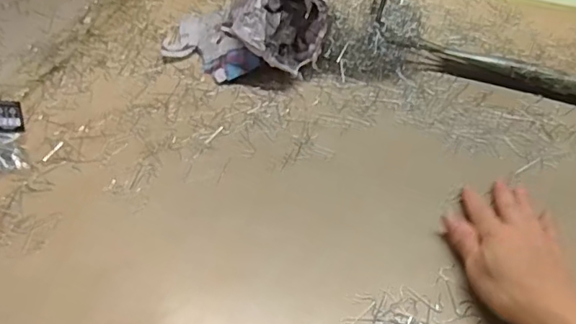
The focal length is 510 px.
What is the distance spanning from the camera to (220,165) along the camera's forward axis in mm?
487

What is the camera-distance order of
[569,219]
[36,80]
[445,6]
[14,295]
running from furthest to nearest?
[445,6]
[36,80]
[569,219]
[14,295]

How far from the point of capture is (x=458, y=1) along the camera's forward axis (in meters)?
0.697

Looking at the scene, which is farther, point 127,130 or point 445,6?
point 445,6

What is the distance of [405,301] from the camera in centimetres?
39.3

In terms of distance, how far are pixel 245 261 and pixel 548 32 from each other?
0.503 m

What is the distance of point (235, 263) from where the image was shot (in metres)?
0.416

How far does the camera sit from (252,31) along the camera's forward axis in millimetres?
538

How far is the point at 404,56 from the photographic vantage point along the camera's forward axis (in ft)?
1.939

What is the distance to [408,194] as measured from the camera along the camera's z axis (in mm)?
464

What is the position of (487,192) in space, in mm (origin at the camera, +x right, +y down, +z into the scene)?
(184, 28, 466)

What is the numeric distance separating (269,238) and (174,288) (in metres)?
0.087

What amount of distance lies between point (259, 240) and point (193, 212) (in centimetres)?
6.4

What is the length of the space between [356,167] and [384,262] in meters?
0.106

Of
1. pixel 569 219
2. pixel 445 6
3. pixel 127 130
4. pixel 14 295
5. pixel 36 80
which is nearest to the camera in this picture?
pixel 14 295

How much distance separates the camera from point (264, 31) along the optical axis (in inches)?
21.15

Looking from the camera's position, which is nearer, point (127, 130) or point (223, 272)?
point (223, 272)

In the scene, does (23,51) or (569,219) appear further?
(23,51)

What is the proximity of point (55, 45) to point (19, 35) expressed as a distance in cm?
4.9

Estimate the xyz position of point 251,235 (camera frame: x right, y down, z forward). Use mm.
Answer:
(-31, 63, 436)

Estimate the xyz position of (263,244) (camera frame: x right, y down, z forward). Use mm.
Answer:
(-20, 70, 431)

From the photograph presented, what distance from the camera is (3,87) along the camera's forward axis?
559 millimetres

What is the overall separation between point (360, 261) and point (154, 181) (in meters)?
0.199
